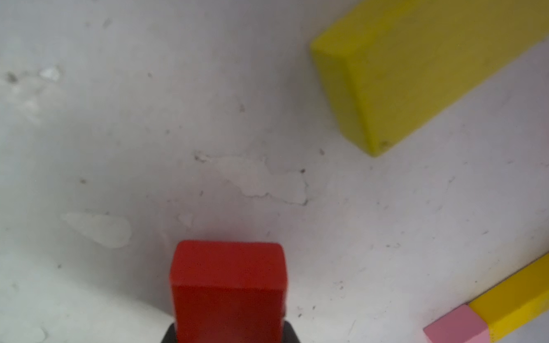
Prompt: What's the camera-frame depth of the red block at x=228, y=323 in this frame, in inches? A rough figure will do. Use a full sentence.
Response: The red block at x=228, y=323 lies at roughly 3 in from the camera.

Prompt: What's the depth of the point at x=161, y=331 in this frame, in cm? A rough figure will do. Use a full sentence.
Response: The distance between the lens and the point at x=161, y=331 is 10 cm.

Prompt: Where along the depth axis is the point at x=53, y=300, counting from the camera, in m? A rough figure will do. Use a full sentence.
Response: The distance from the camera to the point at x=53, y=300 is 0.07 m.

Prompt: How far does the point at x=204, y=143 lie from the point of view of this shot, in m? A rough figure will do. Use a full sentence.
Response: The distance from the camera to the point at x=204, y=143 is 0.07 m.

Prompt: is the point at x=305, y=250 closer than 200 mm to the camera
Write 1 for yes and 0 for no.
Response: 1

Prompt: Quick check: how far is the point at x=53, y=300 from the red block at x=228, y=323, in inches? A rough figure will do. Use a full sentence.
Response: The straight-line distance between the point at x=53, y=300 and the red block at x=228, y=323 is 2 in.

